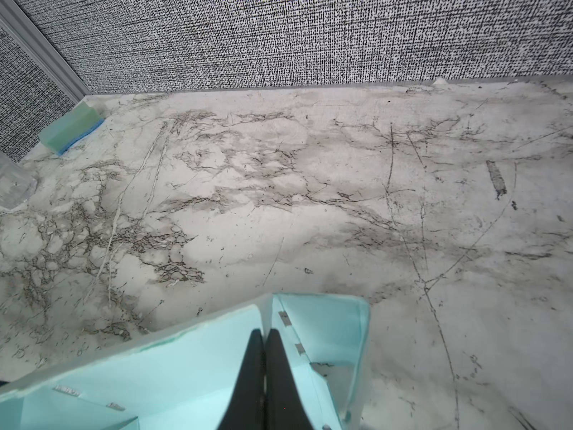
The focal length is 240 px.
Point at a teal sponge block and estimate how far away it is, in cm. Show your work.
Position in the image: (82, 120)
Edge pixels: (61, 116), (79, 139)
Apparent size = √((79 - 61)² + (139 - 116)²) = 29 px
Physical size ≈ 5.7 cm
Depth = focal length · physical size / apparent size = 240 · 5.7 / 29 = 47.2 cm
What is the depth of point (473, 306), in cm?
19.0
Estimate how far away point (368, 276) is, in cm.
22.1
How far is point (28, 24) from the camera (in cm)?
53.3
